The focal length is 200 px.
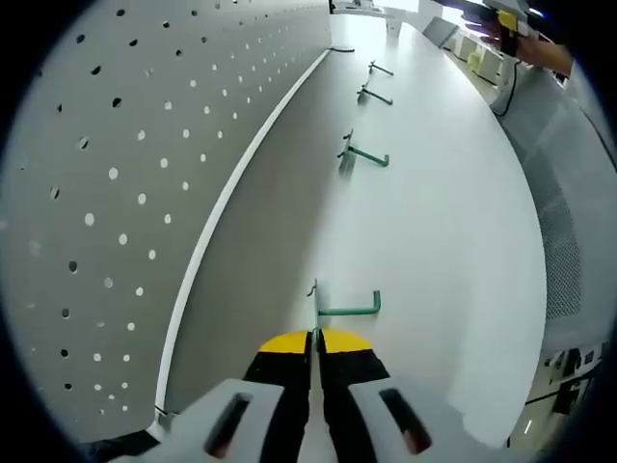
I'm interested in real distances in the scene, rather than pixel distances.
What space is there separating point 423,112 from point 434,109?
28 millimetres

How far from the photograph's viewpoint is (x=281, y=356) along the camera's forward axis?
0.080m

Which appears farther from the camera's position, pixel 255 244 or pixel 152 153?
pixel 255 244

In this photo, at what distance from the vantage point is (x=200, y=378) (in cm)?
11.1

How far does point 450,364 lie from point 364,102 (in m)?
0.290

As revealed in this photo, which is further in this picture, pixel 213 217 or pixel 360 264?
pixel 213 217

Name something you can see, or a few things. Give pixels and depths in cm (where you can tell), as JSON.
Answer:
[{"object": "counter", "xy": [435, 222], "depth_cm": 14.5}, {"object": "pegboard", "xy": [125, 175]}]

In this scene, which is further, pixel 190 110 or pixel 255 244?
pixel 255 244

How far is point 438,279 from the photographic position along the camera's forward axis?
0.128 meters

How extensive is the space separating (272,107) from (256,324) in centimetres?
22.3

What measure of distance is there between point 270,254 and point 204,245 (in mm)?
58

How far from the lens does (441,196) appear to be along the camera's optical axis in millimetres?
154

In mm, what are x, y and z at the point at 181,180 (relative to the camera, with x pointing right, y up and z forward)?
(-88, 37, 114)

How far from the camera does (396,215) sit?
0.151 metres

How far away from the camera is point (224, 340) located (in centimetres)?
12.4

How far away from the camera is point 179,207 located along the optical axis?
0.391 ft

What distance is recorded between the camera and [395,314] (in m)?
0.123

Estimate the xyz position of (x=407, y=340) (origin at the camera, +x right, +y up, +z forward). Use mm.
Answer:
(65, -71, 115)
